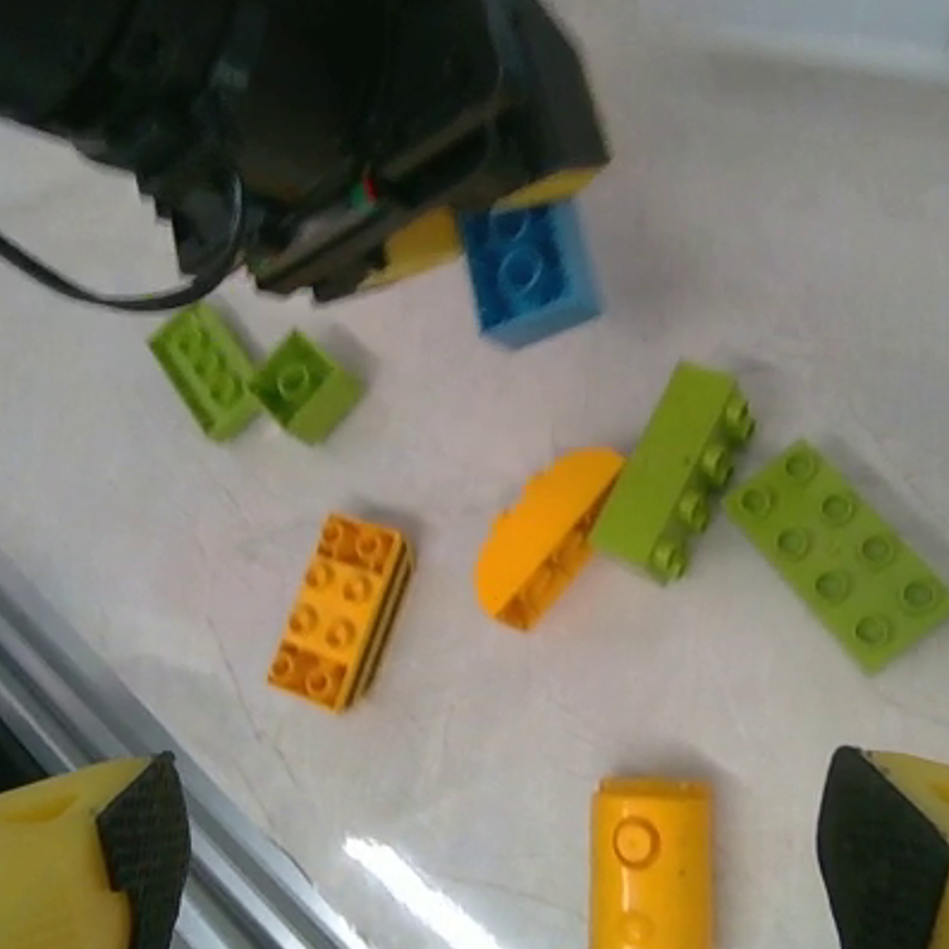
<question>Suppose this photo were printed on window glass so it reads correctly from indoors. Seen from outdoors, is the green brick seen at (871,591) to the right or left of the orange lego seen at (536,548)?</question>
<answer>Left.</answer>
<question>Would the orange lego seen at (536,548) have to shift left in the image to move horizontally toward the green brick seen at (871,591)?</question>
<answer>No.</answer>
